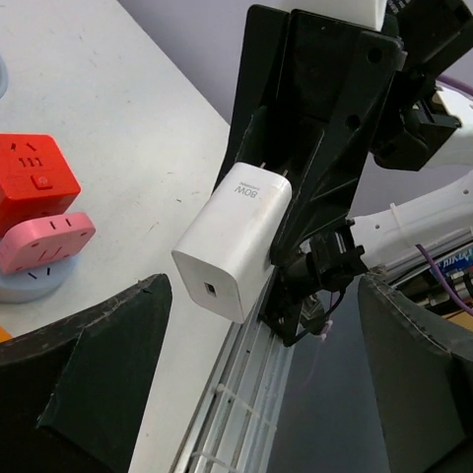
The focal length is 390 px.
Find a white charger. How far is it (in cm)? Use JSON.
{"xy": [221, 251], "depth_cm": 15.4}
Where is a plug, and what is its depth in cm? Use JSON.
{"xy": [45, 240], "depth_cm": 28.7}
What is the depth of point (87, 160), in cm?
45.4
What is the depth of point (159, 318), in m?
0.14
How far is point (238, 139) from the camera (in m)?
0.20
